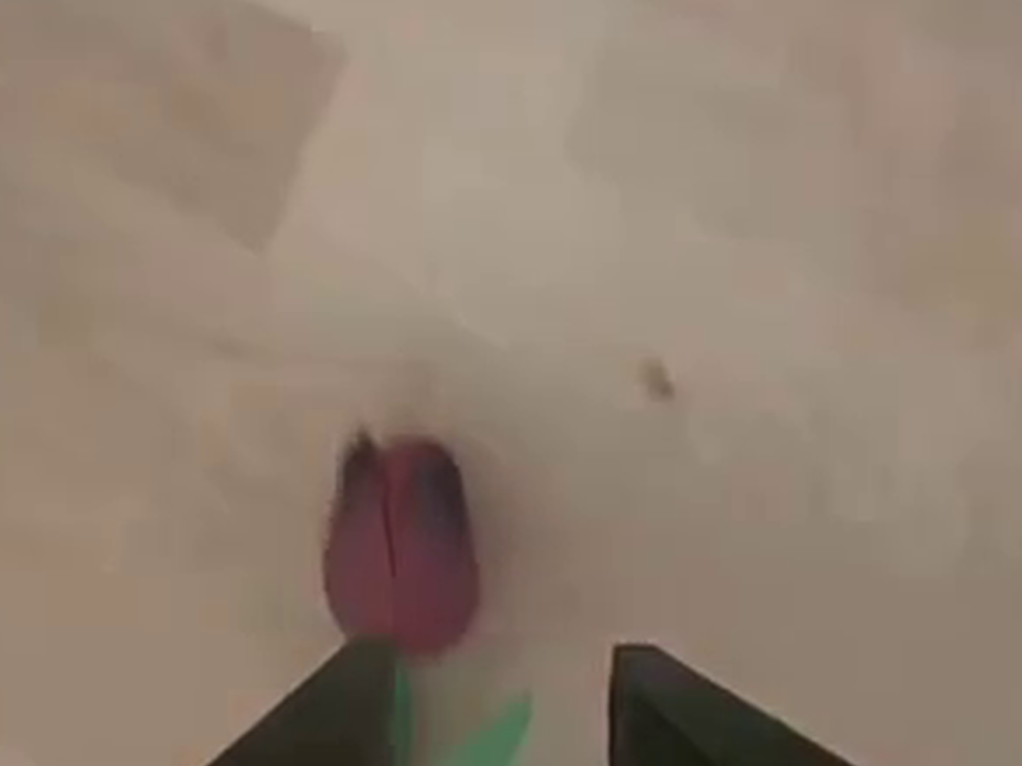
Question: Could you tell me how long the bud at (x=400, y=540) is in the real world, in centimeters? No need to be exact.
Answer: 5cm

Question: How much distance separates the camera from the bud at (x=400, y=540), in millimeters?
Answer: 225mm

